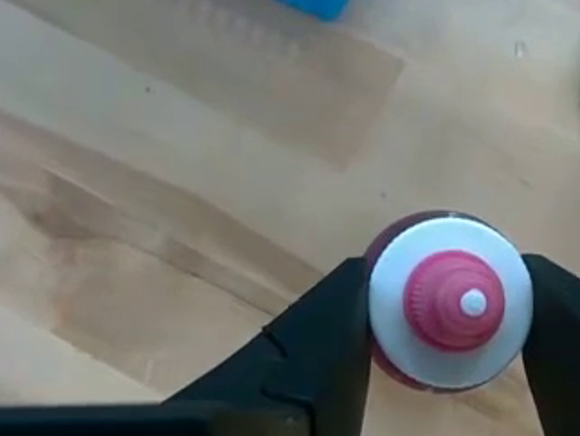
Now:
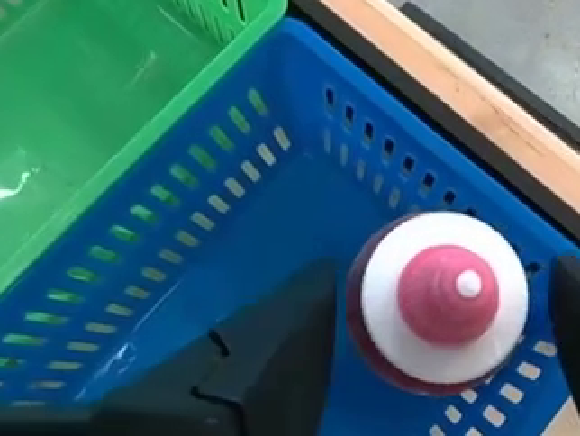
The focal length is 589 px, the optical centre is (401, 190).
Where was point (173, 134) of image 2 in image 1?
out of view
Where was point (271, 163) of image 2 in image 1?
out of view
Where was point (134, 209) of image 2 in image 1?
out of view
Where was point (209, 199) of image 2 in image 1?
out of view
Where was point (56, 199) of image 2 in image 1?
out of view
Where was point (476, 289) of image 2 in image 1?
moved
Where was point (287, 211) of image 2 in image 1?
out of view
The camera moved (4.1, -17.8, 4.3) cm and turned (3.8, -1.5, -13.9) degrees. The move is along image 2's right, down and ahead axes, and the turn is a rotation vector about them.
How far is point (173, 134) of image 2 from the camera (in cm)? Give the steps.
Same point in image 1: out of view, so can't triangulate
Depth by eye: about 14.1 cm
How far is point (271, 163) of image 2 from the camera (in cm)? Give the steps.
Same point in image 1: out of view, so can't triangulate
Depth by eye: about 18.9 cm
